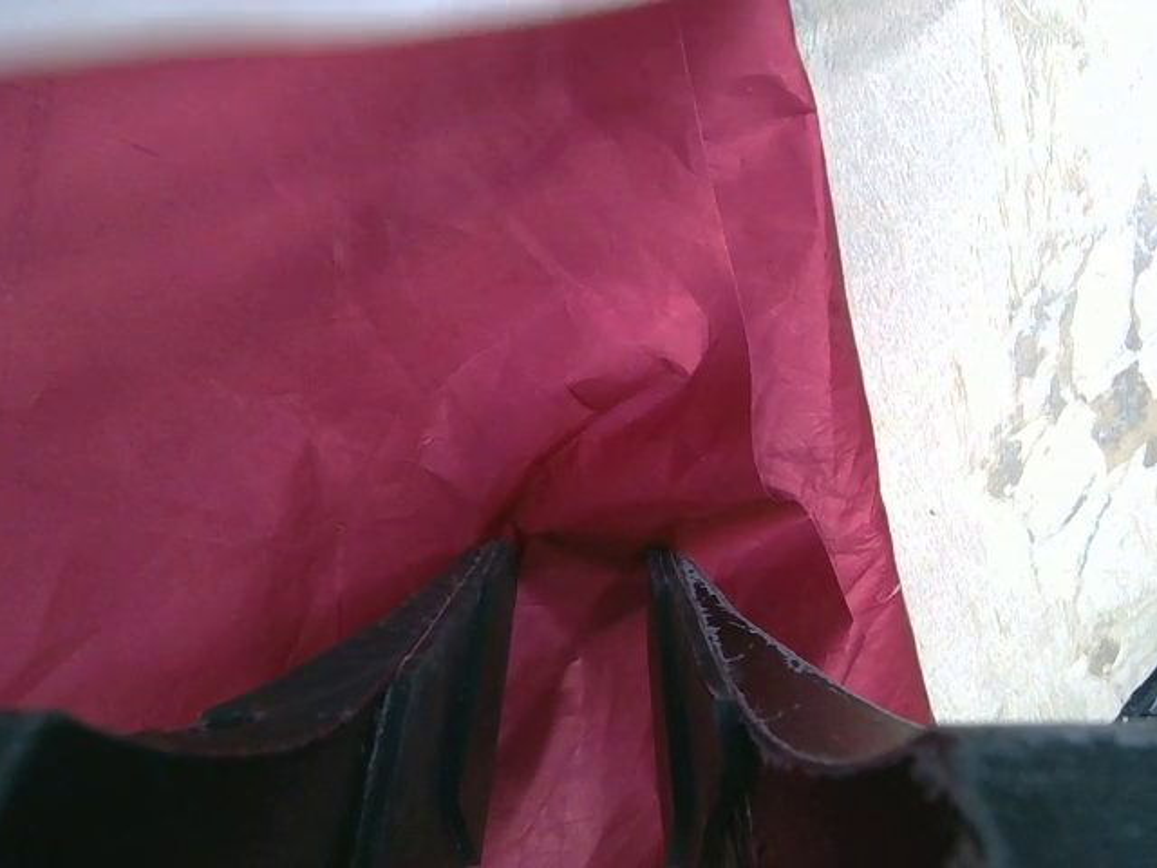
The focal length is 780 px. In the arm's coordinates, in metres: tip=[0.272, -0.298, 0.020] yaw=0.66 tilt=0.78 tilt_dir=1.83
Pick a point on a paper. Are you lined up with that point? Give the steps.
Paper: pixel (301, 317)
Spot straight below the gripper: (575, 563)
Offset right in the image ≈ -0.047 m
Offset up in the image ≈ 0.045 m
Image right, in the arm's axes = (cos(yaw), sin(yaw)) = (cos(0.66), sin(0.66)) = (0.790, 0.613)
Image up, in the arm's axes = (-sin(yaw), cos(yaw)) = (-0.613, 0.790)
Move = offset right · image right + offset up · image up = -0.047 · (0.790, 0.613) + 0.045 · (-0.613, 0.790) = (-0.065, 0.007) m
Goal = tip + move = (0.272, -0.298) + (-0.065, 0.007) = (0.207, -0.291) m
Length of the move = √((-0.065)² + 0.007²) = 0.065 m
Lined up (within 0.02 m)? 0.065 ≥ 0.02, so no
